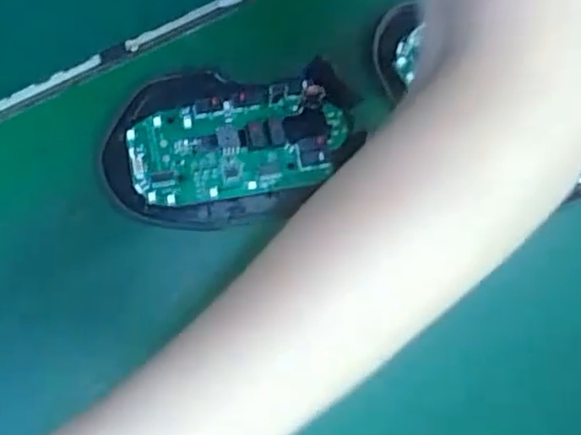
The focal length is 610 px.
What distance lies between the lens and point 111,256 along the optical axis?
265mm

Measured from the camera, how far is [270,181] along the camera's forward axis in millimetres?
272

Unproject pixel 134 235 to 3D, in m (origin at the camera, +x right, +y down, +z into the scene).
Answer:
(-0.071, 0.008, 0.267)

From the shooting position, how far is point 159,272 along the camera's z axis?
0.266 metres

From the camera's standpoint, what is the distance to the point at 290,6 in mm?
305

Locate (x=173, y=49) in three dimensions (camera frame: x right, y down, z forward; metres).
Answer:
(-0.057, -0.081, 0.288)

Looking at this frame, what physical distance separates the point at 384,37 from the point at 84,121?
0.145 meters

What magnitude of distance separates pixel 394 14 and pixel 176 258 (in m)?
0.151

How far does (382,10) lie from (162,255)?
0.505ft

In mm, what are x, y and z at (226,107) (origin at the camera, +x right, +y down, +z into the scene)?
(-30, -49, 272)

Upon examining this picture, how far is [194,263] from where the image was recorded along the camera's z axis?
0.876 feet

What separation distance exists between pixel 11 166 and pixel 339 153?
0.490 ft

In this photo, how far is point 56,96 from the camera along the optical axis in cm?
26.9

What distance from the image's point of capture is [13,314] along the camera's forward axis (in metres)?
0.251

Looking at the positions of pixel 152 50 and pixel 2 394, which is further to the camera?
pixel 152 50

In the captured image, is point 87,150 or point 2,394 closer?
point 2,394

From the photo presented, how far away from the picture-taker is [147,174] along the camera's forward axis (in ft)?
0.858

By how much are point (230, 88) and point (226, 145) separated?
0.026 meters

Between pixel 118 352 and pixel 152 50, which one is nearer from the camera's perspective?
pixel 118 352

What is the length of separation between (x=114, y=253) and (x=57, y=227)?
29mm

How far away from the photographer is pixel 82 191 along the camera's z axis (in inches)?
10.44
